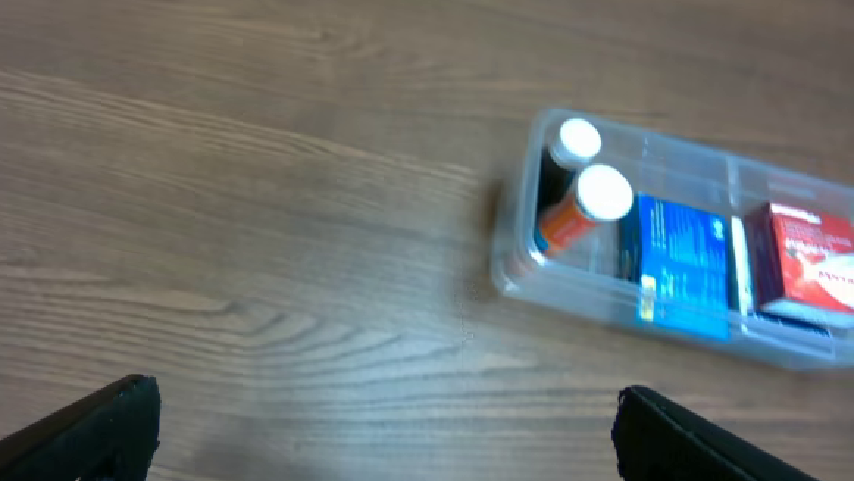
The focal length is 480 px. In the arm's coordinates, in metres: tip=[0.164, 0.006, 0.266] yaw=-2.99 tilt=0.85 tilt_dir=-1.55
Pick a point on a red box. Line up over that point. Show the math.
Red box: pixel (800, 239)
Going straight down, the gripper lands at: (324, 417)
Gap right in the image ≈ 0.367 m
Gap up in the image ≈ 0.135 m
Image right, in the arm's axes = (cos(yaw), sin(yaw)) = (cos(-2.99), sin(-2.99)) = (-0.989, -0.151)
Image up, in the arm's axes = (-sin(yaw), cos(yaw)) = (0.151, -0.989)
Move = gap right × image right + gap up × image up = 0.367 × (-0.989, -0.151) + 0.135 × (0.151, -0.989) = (-0.343, -0.189) m
Goal = tip + move = (0.164, 0.006) + (-0.343, -0.189) = (-0.179, -0.183) m
Length of the move = √((-0.343)² + (-0.189)²) = 0.392 m
Already lined up (within 0.02 m)? 0.392 ≥ 0.02, so no
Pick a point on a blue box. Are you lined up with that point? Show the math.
Blue box: pixel (672, 253)
Going straight down, the gripper lands at: (324, 417)
Gap right in the image ≈ 0.283 m
Gap up in the image ≈ 0.132 m
Image right, in the arm's axes = (cos(yaw), sin(yaw)) = (cos(-2.99), sin(-2.99)) = (-0.989, -0.151)
Image up, in the arm's axes = (-sin(yaw), cos(yaw)) = (0.151, -0.989)
Move = gap right × image right + gap up × image up = 0.283 × (-0.989, -0.151) + 0.132 × (0.151, -0.989) = (-0.260, -0.173) m
Goal = tip + move = (0.164, 0.006) + (-0.260, -0.173) = (-0.096, -0.167) m
Length of the move = √((-0.260)² + (-0.173)²) = 0.312 m
Lined up (within 0.02 m)? 0.312 ≥ 0.02, so no
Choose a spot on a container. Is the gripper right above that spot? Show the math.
Container: pixel (675, 171)
Going straight down, the gripper lands at: (324, 417)
Gap right in the image ≈ 0.272 m
Gap up in the image ≈ 0.190 m
Image right, in the arm's axes = (cos(yaw), sin(yaw)) = (cos(-2.99), sin(-2.99)) = (-0.989, -0.151)
Image up, in the arm's axes = (-sin(yaw), cos(yaw)) = (0.151, -0.989)
Move = gap right × image right + gap up × image up = 0.272 × (-0.989, -0.151) + 0.190 × (0.151, -0.989) = (-0.240, -0.229) m
Goal = tip + move = (0.164, 0.006) + (-0.240, -0.229) = (-0.076, -0.223) m
Length of the move = √((-0.240)² + (-0.229)²) = 0.332 m
Lined up (within 0.02 m)? 0.332 ≥ 0.02, so no
